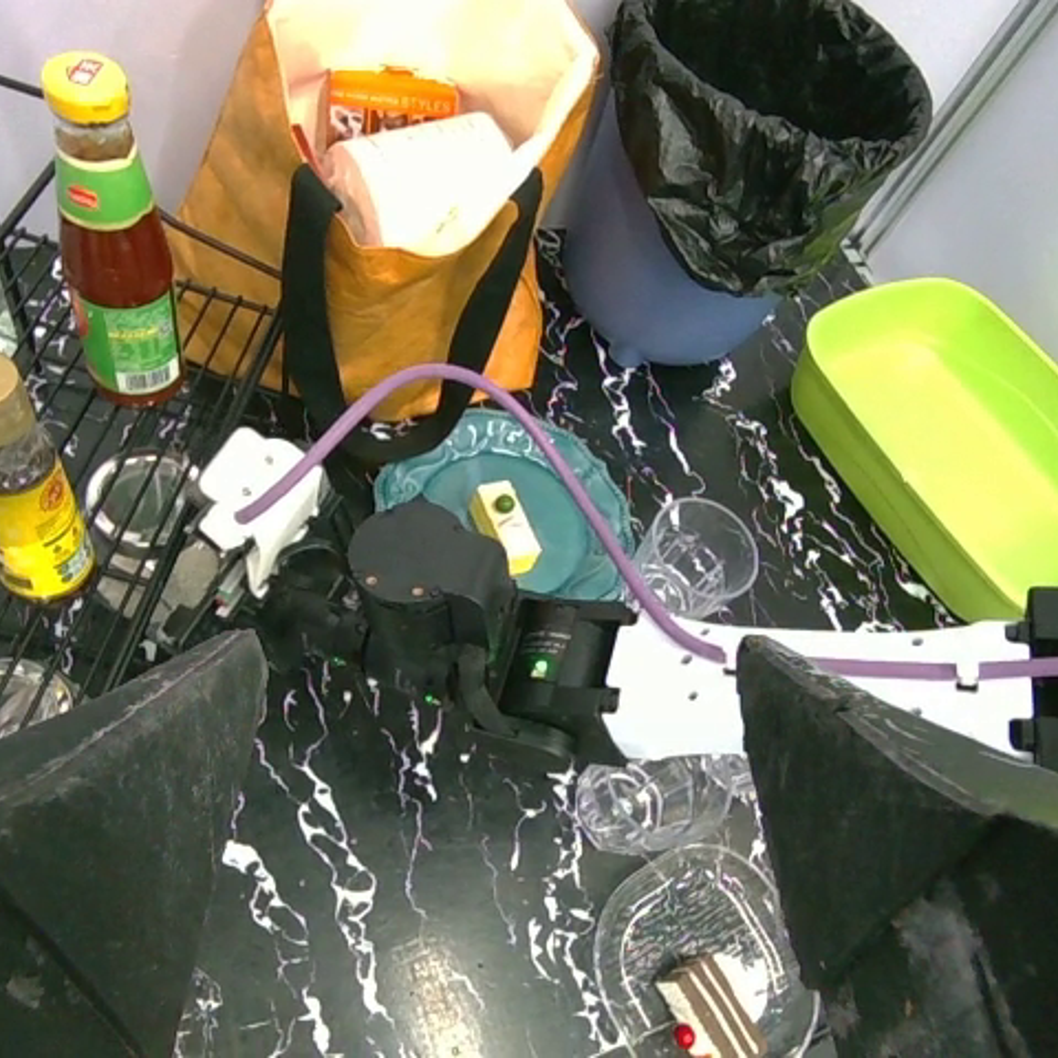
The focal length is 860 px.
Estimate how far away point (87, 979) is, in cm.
8.8
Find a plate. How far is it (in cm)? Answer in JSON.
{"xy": [490, 446], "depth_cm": 71.2}
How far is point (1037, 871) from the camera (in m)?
0.07
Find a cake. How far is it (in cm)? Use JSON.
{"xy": [702, 992], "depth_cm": 52.4}
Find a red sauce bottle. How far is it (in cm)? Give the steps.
Location: (117, 265)
Opposite edges: (61, 237), (158, 221)
Span in pixels = √((158 − 61)² + (237 − 221)²) = 98 px
Physical span ≈ 4.5 cm
Depth = focal length × physical span ÷ span in pixels = 860 × 4.5 ÷ 98 = 39.5 cm
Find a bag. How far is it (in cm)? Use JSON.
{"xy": [366, 309], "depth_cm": 51.4}
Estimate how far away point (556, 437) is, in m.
0.72
